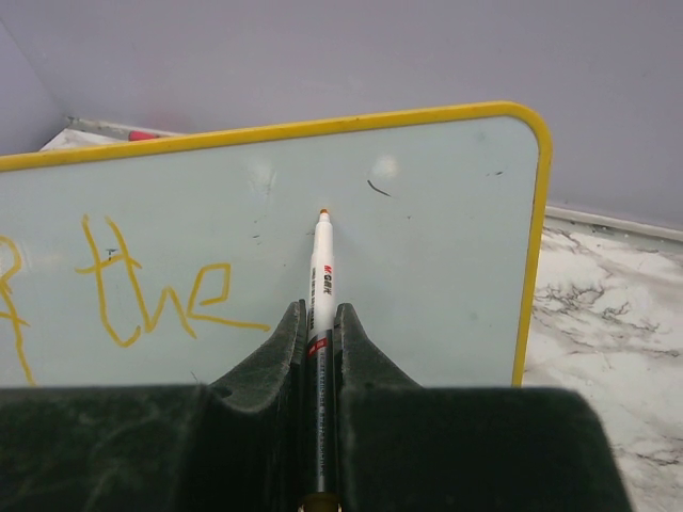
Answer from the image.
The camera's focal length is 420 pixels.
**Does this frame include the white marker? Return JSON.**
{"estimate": true}

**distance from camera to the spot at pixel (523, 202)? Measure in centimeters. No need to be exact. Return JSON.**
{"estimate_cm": 20}

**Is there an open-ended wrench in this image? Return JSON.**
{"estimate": false}

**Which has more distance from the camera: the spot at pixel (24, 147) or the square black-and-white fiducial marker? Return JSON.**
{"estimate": null}

